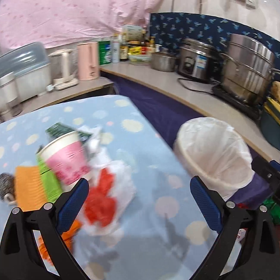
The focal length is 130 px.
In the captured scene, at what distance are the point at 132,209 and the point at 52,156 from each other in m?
0.16

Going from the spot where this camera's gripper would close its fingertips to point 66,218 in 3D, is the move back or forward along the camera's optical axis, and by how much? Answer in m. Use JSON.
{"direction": "back", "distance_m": 0.065}

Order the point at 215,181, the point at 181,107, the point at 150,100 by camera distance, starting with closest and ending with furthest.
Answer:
the point at 215,181, the point at 181,107, the point at 150,100

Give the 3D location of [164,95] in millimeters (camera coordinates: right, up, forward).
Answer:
(119, 214, 611)

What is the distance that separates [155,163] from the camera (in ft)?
0.96

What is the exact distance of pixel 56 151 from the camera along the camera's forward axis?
0.18 m

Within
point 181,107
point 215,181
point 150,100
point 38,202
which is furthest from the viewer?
point 150,100

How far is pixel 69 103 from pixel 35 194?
35.2 centimetres

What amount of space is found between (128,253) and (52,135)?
27.3 centimetres

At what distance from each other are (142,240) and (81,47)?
2.871ft

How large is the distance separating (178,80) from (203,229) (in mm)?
664

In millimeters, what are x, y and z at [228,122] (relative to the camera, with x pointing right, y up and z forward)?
(317, 61, 395)

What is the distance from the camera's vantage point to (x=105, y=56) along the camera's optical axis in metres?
0.78

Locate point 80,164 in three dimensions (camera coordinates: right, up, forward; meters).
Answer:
(-0.096, -0.041, 0.199)

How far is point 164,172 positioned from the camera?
280mm

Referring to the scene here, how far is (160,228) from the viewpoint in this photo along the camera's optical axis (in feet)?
0.62

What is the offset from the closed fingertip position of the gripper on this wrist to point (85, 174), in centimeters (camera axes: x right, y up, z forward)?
(-8.7, -2.2, 6.9)

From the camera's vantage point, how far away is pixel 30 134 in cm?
29.9

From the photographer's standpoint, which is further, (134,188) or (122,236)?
(134,188)

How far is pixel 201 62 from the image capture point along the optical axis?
60.8cm

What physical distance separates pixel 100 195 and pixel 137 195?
0.245 feet

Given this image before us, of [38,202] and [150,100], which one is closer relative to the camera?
[38,202]

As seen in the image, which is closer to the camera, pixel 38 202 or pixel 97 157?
pixel 38 202

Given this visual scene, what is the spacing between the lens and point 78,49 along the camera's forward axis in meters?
0.59

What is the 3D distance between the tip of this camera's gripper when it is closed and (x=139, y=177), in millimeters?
138

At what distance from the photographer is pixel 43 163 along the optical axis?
20.5 cm

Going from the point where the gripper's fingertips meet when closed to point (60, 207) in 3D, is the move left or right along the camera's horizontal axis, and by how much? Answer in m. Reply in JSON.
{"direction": "left", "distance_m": 0.048}
